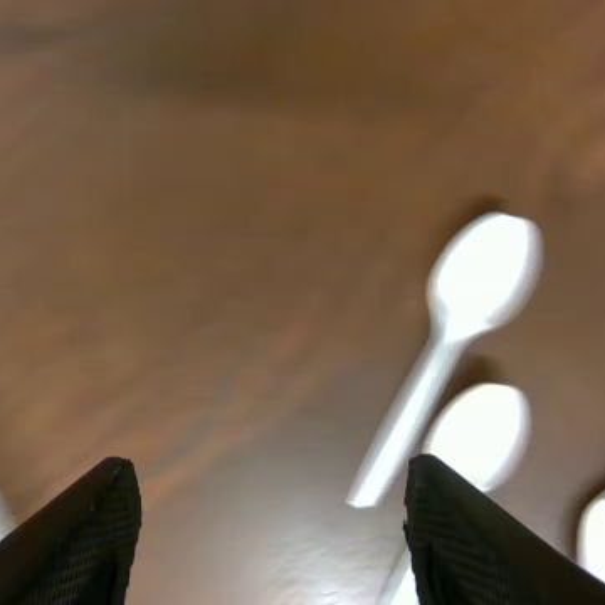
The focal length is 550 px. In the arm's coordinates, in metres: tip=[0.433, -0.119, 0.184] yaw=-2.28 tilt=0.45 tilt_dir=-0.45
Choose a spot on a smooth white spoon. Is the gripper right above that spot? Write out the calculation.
Smooth white spoon: at (478, 437)
Where the gripper would land: (308, 368)
Gap right in the picture ≈ 0.088 m
Gap up in the picture ≈ -0.034 m
Picture right, in the arm's axes = (cos(yaw), sin(yaw)) = (cos(-2.28), sin(-2.28)) = (-0.651, -0.759)
Picture up, in the arm's axes = (-sin(yaw), cos(yaw)) = (0.759, -0.651)
Move = gap right · picture right + gap up · picture up = 0.088 · (-0.651, -0.759) + (-0.034) · (0.759, -0.651) = (-0.083, -0.045) m
Target = tip + move = (0.433, -0.119) + (-0.083, -0.045) = (0.350, -0.164) m
Length of the move = √((-0.083)² + (-0.045)²) = 0.094 m
Lined up (within 0.02 m)? 0.094 ≥ 0.02, so no
